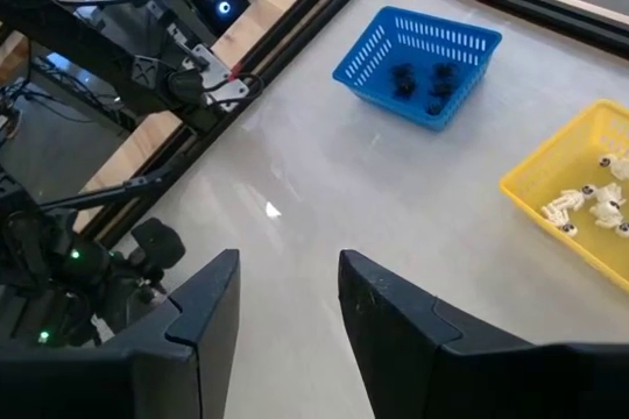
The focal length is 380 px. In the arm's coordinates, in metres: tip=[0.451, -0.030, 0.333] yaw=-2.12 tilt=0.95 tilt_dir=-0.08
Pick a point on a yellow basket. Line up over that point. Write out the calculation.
Yellow basket: pixel (585, 191)
Where the gripper would land: (461, 356)
Error right in the image: about 0.133 m
Error up in the image: about 0.133 m
Image right, in the arm's axes = (cos(yaw), sin(yaw)) = (cos(-2.12), sin(-2.12)) = (-0.522, -0.853)
Image up, in the arm's axes = (-sin(yaw), cos(yaw)) = (0.853, -0.522)
Move = error right * image right + error up * image up = 0.133 * (-0.522, -0.853) + 0.133 * (0.853, -0.522) = (0.044, -0.183) m
Target = tip + move = (0.451, -0.030) + (0.044, -0.183) = (0.495, -0.213) m
Distance to move = sqrt(0.044^2 + (-0.183)^2) = 0.188 m
Already lined up (within 0.02 m)? 0.188 >= 0.02, so no
